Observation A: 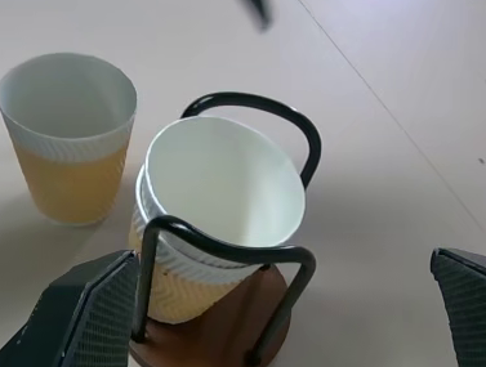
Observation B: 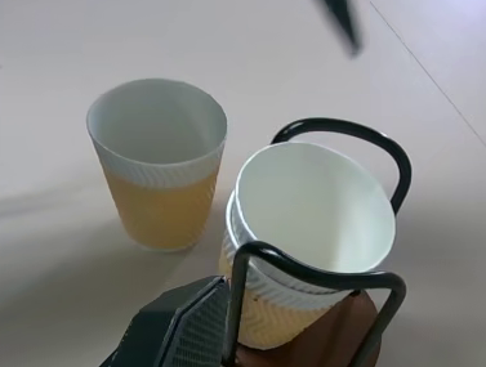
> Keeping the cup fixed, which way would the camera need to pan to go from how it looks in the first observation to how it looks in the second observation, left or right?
Left
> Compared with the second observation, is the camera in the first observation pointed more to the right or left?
Right
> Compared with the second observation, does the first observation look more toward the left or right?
Right
